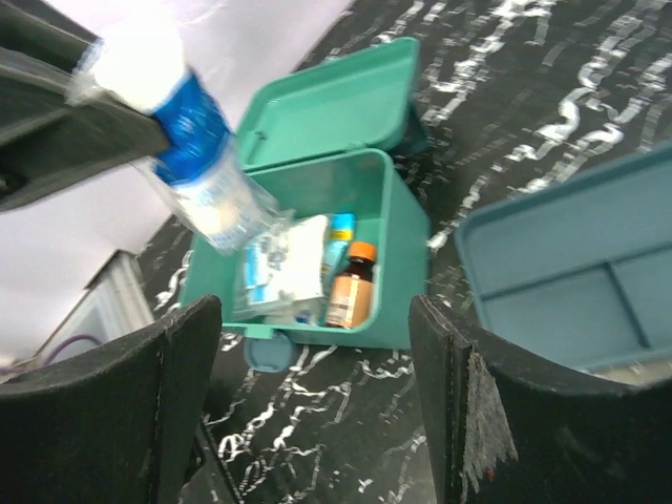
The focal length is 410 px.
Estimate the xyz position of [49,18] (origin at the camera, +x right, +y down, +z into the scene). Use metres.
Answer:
(-0.110, -0.091, 0.157)

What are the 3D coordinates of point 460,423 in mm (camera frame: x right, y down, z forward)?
(28, 37, 91)

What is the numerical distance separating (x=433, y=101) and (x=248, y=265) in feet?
0.950

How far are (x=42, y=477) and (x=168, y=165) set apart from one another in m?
0.115

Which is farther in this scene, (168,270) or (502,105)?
(168,270)

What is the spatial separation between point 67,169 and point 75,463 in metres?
0.129

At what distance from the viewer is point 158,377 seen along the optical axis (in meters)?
0.094

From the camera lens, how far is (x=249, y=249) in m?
0.464

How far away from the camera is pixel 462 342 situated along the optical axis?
94 millimetres

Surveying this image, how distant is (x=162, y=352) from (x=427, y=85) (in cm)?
49.0

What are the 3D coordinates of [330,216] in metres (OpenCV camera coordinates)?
(-0.007, -0.044, 0.472)

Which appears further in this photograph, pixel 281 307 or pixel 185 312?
pixel 281 307

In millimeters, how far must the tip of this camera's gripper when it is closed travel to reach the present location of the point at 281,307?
297

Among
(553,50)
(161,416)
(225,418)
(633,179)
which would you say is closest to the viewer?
(161,416)

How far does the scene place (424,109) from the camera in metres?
0.491

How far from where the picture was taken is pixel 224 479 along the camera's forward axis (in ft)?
1.512

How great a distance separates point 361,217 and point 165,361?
38.8 cm

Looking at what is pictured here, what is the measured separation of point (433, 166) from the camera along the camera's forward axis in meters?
0.460

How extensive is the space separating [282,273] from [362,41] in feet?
1.210

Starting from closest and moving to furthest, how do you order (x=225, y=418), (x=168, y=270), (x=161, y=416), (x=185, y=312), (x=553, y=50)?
(x=161, y=416) → (x=185, y=312) → (x=553, y=50) → (x=225, y=418) → (x=168, y=270)

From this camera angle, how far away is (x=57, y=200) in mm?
600

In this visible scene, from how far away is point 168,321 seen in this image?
0.110 m

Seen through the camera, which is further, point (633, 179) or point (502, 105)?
point (502, 105)

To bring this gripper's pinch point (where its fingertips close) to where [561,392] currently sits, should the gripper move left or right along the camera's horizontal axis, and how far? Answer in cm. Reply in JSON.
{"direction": "right", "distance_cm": 3.7}

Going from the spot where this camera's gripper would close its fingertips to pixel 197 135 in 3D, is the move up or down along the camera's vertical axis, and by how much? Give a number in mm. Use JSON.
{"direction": "up", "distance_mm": 59}

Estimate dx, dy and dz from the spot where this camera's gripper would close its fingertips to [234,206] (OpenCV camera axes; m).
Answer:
(-0.035, -0.038, 0.025)

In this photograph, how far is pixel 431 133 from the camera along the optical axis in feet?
1.560
